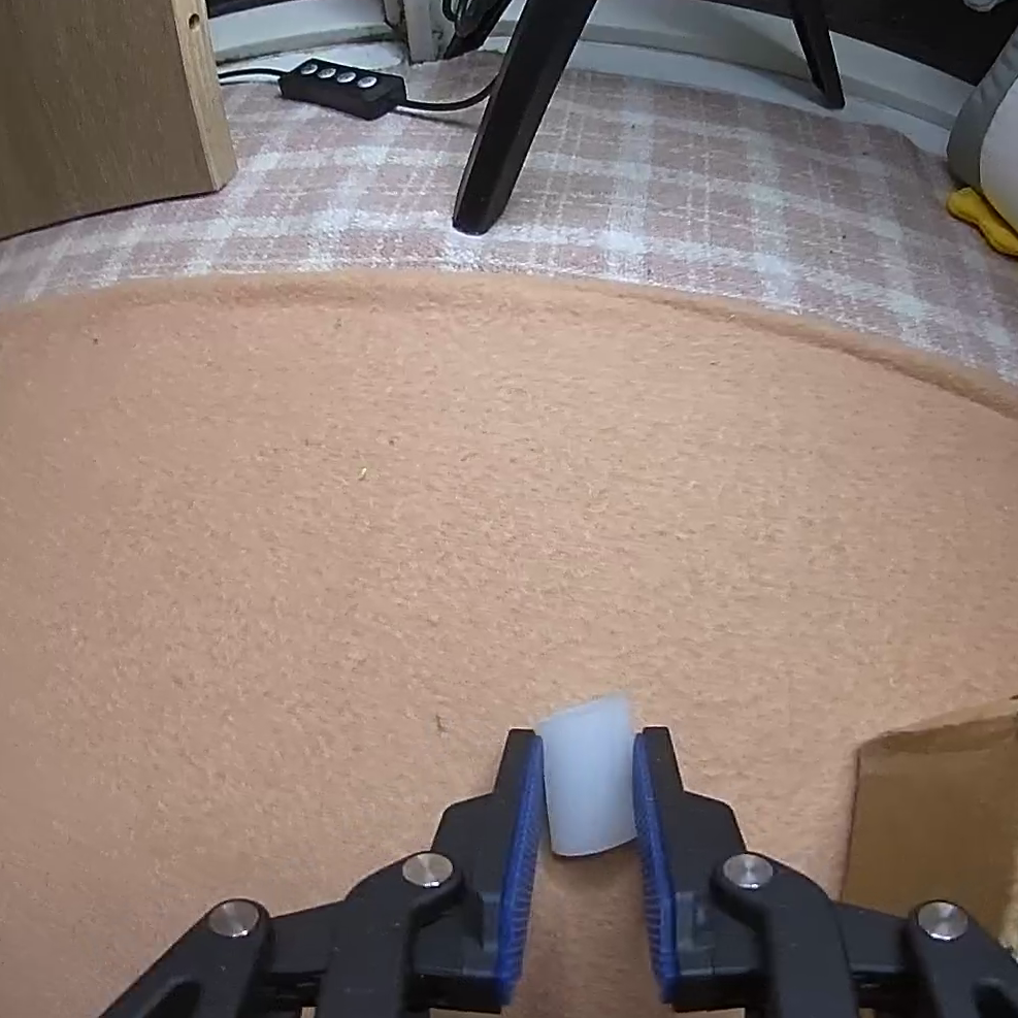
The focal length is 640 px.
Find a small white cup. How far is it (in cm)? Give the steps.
Position in the image: (585, 781)
Edges: (583, 703), (602, 852)
Size in the image = √((602 - 583)² + (852 - 703)²) = 150 px
True size ≈ 3.0 cm
Distance from the camera = focal length · true size / size in the image = 640 · 3.0 / 150 = 12.8 cm
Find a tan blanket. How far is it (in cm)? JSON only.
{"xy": [272, 540], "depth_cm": 14.1}
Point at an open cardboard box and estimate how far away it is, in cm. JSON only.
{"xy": [923, 797], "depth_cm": 9.9}
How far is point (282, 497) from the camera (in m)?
0.14
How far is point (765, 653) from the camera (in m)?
0.14
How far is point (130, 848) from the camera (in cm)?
11.7
